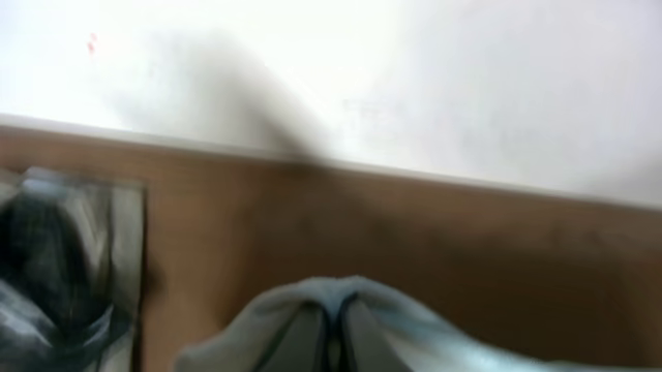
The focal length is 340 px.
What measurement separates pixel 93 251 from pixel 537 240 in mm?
644

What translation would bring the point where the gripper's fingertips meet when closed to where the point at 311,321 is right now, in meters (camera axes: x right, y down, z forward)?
(-0.004, -0.005, -0.024)

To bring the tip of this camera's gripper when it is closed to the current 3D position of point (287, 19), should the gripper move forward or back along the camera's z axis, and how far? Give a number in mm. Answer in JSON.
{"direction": "forward", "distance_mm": 213}

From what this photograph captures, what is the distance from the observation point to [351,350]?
0.062 m

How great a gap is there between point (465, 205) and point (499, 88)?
24.4cm

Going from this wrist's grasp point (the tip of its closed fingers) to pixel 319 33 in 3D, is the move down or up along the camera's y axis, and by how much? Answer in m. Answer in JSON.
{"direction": "up", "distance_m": 0.180}

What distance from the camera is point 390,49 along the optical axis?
1.106 feet

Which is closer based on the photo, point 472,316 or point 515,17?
point 515,17

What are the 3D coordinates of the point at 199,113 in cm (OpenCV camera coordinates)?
(-16.9, -9.2, 41.9)

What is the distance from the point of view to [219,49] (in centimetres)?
33.5

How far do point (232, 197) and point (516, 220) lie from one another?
1.582ft

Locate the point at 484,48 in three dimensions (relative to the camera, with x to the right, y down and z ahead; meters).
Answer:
(0.153, -0.141, 0.339)

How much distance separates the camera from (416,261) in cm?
50.4

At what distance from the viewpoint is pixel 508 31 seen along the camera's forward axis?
0.324 meters

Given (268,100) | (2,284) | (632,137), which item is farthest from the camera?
(632,137)

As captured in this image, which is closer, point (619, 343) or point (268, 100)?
point (268, 100)

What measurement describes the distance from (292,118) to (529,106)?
0.968ft

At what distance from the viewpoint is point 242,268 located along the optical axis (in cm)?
43.9

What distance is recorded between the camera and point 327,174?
54.3 centimetres

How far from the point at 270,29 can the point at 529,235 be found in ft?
1.744

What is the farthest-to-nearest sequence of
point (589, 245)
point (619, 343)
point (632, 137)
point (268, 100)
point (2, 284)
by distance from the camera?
point (589, 245) > point (619, 343) > point (632, 137) > point (268, 100) > point (2, 284)

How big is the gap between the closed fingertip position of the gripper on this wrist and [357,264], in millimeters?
394

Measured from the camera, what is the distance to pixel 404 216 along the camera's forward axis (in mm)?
539

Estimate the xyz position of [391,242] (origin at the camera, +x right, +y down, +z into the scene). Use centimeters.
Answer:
(8.7, 8.4, 51.0)

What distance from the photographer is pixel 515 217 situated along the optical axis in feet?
1.943

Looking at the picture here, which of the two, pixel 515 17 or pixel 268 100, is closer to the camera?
pixel 515 17

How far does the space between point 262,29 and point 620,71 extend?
390mm
